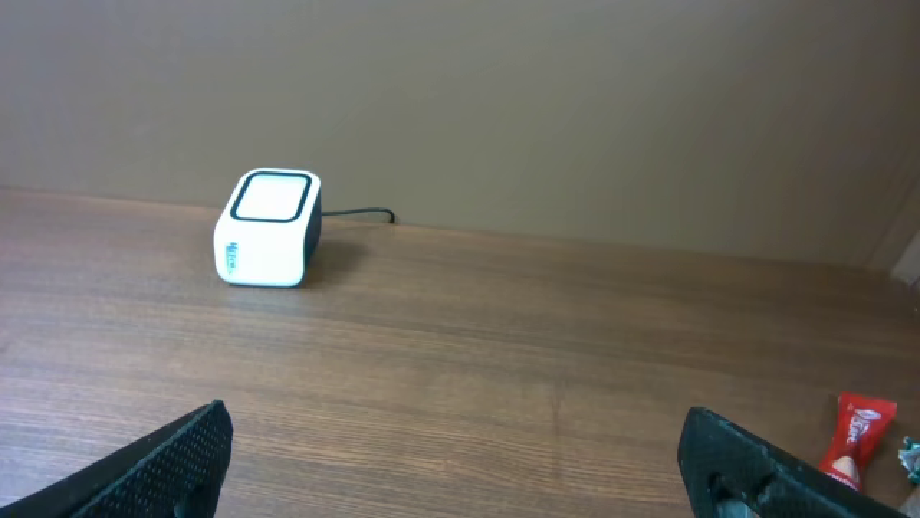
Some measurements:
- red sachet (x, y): (x=857, y=436)
